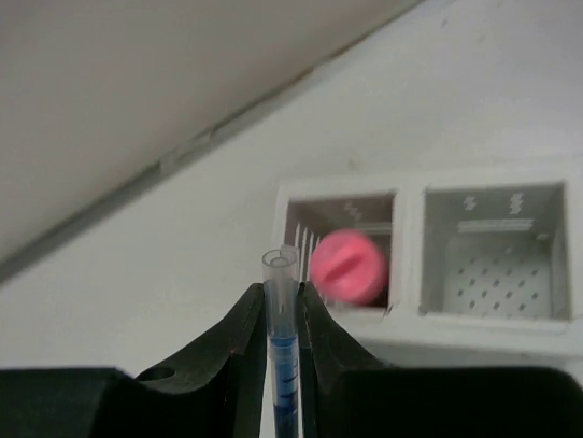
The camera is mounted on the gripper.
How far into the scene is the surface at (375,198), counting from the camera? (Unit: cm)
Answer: approx. 27.3 cm
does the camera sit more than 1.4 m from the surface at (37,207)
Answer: no
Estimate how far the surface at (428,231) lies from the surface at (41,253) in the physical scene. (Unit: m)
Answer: approx. 0.575 m
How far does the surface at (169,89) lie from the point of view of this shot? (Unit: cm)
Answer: approx. 49.4 cm
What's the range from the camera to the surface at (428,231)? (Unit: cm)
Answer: approx. 26.5 cm
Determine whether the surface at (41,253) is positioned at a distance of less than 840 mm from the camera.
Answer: yes
